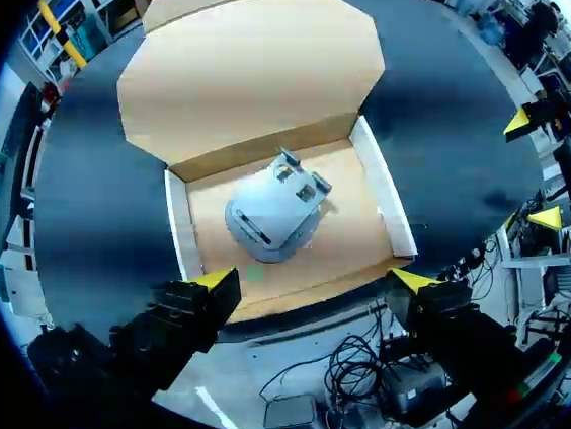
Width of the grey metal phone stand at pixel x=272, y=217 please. 7.9cm
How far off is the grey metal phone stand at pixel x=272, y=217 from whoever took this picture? 18.1cm
